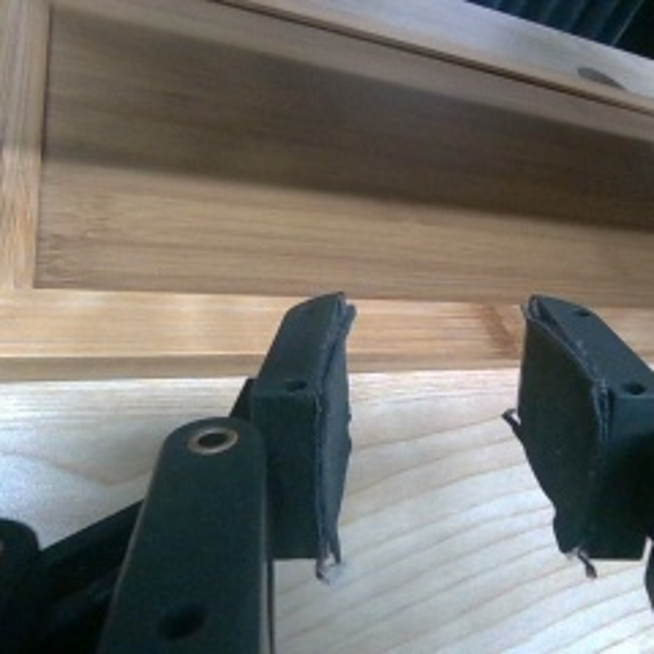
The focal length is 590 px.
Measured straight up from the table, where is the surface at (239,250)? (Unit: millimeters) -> 0 mm
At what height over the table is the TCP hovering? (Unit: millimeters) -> 51 mm
